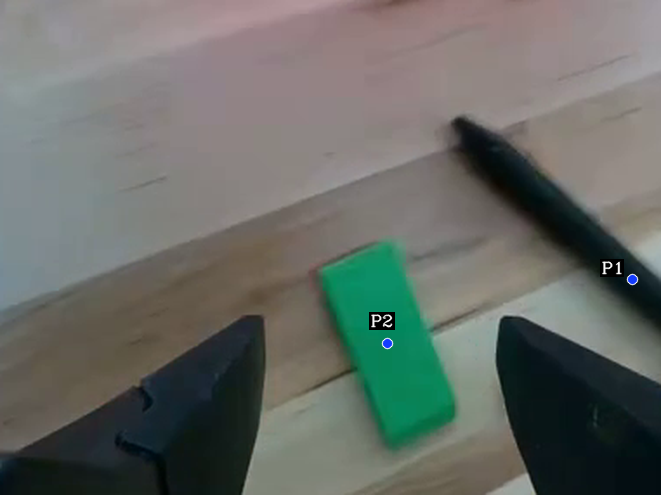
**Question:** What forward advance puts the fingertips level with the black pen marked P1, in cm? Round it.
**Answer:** around 4 centimetres

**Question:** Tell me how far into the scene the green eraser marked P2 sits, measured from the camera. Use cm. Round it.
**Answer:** around 14 centimetres

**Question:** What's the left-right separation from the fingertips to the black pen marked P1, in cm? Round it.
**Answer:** right: 7 centimetres

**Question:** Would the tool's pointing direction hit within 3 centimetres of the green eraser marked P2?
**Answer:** yes

